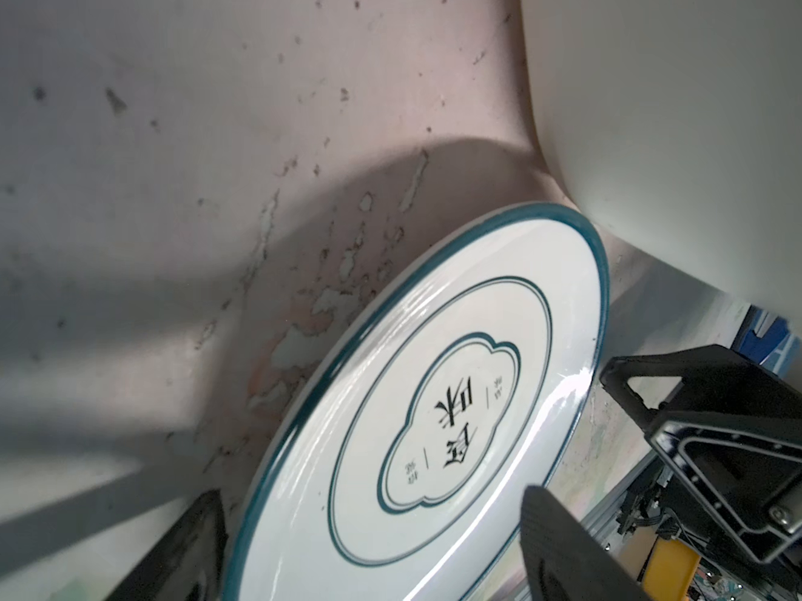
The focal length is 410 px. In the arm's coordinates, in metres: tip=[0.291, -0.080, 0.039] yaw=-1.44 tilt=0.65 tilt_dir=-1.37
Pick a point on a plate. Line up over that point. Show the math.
Plate: at (435, 408)
Where the gripper would land: (329, 459)
Offset right in the image ≈ 0.041 m
Offset up in the image ≈ -0.008 m (measured in the arm's xy plane; from this camera angle, the point appears above the landing spot)
Image right, in the arm's axes = (cos(yaw), sin(yaw)) = (cos(-1.44), sin(-1.44)) = (0.130, -0.991)
Image up, in the arm's axes = (-sin(yaw), cos(yaw)) = (0.991, 0.130)
Move = offset right × image right + offset up × image up = 0.041 × (0.130, -0.991) + (-0.008) × (0.991, 0.130) = (-0.003, -0.042) m
Goal = tip + move = (0.291, -0.080) + (-0.003, -0.042) = (0.288, -0.122) m
Distance to move = √((-0.003)² + (-0.042)²) = 0.042 m
Already lined up (within 0.02 m)? 0.042 ≥ 0.02, so no
